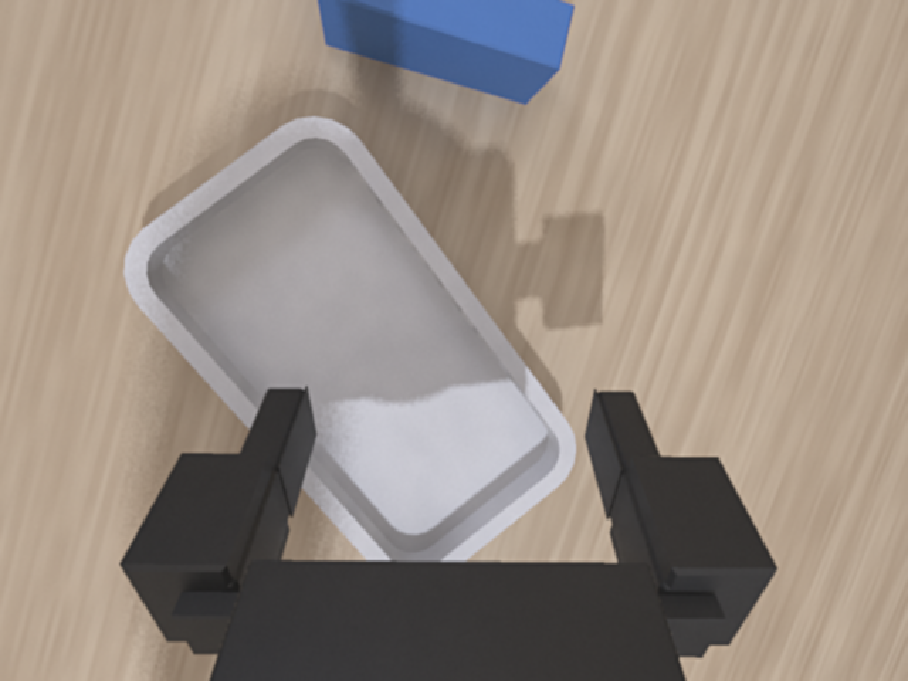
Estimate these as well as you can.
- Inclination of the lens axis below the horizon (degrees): 78
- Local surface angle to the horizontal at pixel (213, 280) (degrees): 0
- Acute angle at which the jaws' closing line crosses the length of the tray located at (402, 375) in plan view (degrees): 53
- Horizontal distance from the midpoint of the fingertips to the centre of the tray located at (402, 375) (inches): 1.1
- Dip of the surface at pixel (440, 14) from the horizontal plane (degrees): 0
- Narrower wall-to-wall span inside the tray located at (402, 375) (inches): 3.1
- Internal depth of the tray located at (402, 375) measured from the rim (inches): 0.5
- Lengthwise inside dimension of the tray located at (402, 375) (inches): 6.0
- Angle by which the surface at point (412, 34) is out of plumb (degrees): 0
